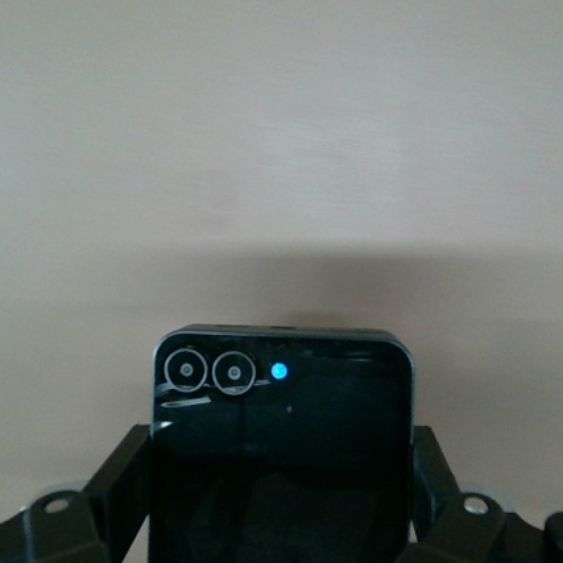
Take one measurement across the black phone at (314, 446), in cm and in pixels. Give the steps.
True size ~ 7.0 cm
Edges: (154, 443), (412, 448)
Apparent size = sqrt((412 - 154)**2 + (448 - 443)**2) = 258 px
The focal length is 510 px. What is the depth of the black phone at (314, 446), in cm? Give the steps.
Depth = focal length * true size / apparent size = 510 * 7.0 / 258 = 13.8 cm
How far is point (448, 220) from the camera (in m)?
0.229
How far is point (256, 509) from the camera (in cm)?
13.6
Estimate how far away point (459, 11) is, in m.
0.220
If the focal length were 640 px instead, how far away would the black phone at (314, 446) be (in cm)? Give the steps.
Depth = focal length * true size / apparent size = 640 * 7.0 / 258 = 17.4 cm
